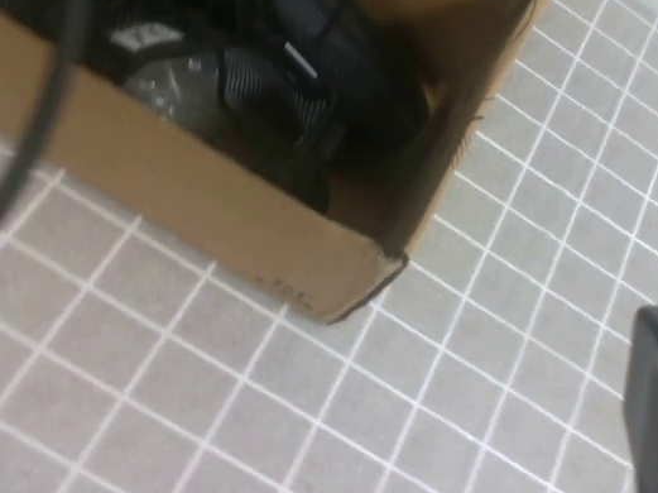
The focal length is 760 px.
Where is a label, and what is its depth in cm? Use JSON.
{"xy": [144, 36], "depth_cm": 36.2}
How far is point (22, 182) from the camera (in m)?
0.420
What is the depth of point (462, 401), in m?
0.466
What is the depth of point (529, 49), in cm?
59.9
